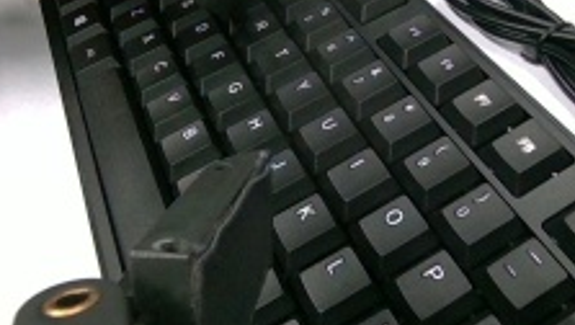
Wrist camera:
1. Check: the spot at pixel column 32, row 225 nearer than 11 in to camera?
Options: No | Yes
Yes
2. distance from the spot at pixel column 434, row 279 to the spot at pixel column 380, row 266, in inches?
0.6 in.
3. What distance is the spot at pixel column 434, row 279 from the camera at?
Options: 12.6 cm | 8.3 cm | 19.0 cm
12.6 cm
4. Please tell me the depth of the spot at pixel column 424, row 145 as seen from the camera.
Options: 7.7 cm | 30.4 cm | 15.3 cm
15.3 cm
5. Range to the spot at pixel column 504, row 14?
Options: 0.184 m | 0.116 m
0.184 m
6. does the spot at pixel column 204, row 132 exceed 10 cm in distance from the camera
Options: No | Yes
Yes
